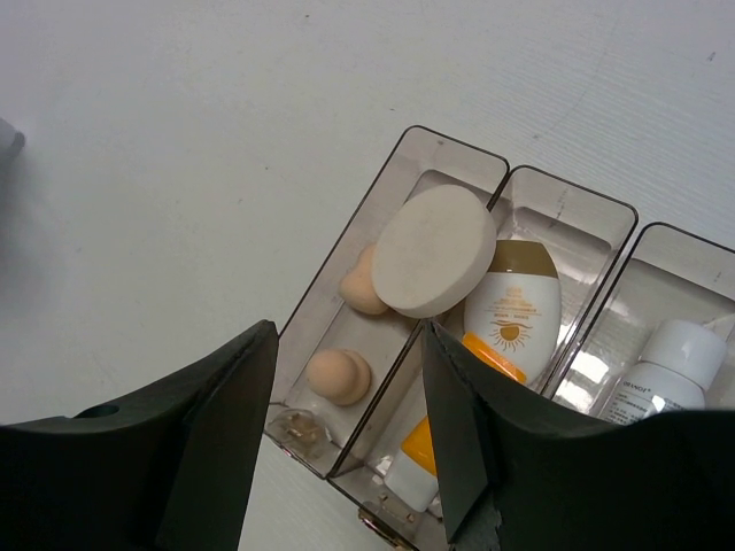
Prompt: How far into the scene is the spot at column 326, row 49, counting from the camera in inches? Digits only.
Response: 16.8

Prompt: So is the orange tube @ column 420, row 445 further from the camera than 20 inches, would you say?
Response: No

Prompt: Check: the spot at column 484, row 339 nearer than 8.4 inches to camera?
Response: No

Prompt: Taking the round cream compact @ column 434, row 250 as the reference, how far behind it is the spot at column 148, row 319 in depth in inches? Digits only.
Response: 5.4

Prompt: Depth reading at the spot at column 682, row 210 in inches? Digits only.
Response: 11.8

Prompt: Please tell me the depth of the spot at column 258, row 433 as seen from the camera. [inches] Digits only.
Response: 5.0

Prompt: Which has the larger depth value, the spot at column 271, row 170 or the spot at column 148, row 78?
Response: spot at column 148, row 78

